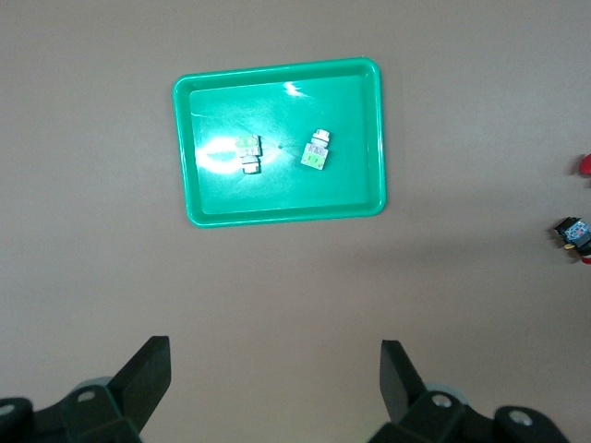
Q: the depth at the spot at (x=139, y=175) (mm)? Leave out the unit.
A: 629
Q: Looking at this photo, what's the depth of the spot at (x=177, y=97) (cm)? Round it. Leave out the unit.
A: 59
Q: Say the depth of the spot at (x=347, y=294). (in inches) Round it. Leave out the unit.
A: 25
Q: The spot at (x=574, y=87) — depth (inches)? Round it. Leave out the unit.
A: 23
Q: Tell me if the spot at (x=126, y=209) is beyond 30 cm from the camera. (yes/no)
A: yes
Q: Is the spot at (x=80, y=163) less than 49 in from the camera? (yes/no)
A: yes
